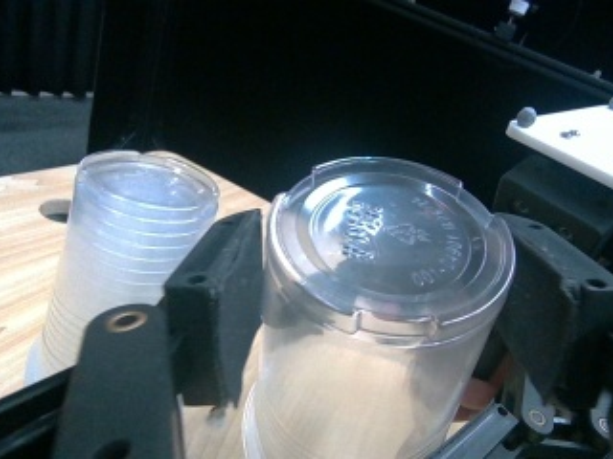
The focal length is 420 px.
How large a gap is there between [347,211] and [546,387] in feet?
0.165

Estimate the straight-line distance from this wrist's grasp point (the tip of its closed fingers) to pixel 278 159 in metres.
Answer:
1.150

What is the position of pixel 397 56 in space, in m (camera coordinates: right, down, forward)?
(0.231, -0.438, 1.034)

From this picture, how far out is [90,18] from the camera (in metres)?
2.374

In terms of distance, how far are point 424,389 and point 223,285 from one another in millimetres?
44

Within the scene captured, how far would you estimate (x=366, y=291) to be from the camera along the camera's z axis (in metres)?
0.075

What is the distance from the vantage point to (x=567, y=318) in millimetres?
65

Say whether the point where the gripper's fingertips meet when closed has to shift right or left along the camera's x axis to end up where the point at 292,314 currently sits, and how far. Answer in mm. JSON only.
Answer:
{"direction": "left", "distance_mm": 21}

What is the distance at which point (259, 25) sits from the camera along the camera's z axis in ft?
3.812

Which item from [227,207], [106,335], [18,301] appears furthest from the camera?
[227,207]

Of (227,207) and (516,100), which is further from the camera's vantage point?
(516,100)

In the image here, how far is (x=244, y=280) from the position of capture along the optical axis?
8.3 cm

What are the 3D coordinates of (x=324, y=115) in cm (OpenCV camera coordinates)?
(5.2, -31.3, 114.5)

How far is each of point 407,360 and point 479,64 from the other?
1.060 metres

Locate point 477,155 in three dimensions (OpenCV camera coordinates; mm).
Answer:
(427, -183, 1004)

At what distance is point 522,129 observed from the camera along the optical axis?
0.170 meters

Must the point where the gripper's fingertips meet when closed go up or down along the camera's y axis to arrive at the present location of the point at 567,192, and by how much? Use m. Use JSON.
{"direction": "up", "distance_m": 0.023}

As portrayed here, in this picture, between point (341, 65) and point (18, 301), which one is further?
point (341, 65)

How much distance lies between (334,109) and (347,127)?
6.0 cm

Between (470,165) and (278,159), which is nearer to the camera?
(470,165)

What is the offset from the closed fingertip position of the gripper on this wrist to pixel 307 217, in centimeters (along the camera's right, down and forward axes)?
(-1.8, -1.0, -2.5)

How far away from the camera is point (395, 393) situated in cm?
8.1

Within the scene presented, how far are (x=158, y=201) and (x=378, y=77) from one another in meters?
1.017

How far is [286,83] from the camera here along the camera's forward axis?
1.169 meters

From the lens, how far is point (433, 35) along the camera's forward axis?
39.00 inches

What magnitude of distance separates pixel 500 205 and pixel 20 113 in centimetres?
241.4

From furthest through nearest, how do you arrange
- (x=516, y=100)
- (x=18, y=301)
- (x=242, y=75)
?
1. (x=242, y=75)
2. (x=516, y=100)
3. (x=18, y=301)
